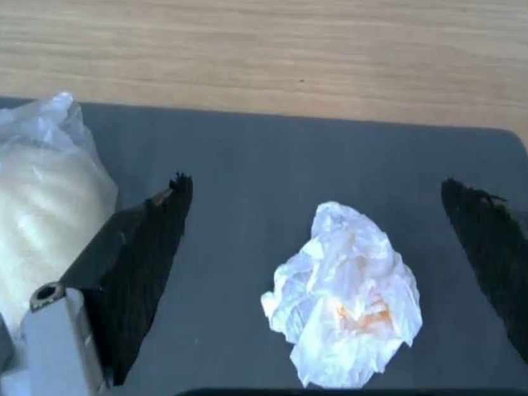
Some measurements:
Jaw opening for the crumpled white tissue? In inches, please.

3.1 inches

